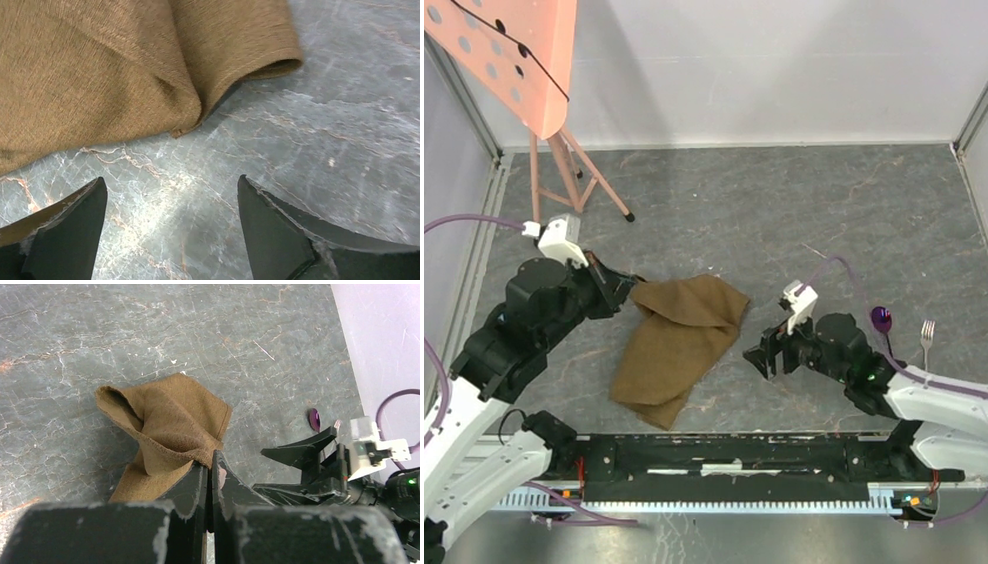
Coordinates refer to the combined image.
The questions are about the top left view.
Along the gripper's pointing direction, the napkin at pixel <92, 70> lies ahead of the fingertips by 8.9 centimetres.
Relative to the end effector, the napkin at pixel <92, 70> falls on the left.
